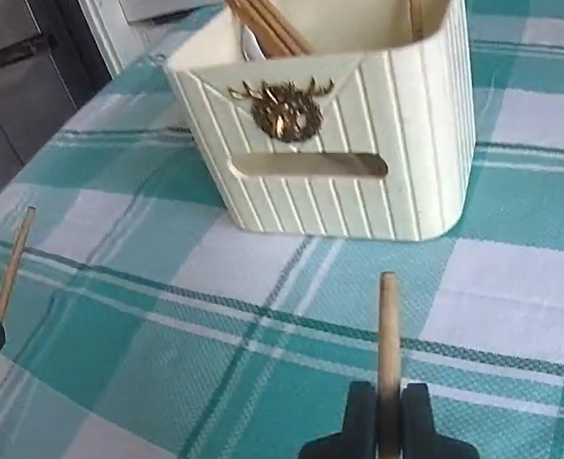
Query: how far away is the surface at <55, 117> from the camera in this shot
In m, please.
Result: 1.096
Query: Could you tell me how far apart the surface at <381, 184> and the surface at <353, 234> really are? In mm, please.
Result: 48
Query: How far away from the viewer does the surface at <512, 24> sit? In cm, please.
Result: 47.5
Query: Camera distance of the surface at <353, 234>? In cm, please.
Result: 31.0
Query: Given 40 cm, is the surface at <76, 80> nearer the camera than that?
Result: no
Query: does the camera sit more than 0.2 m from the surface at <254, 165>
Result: yes
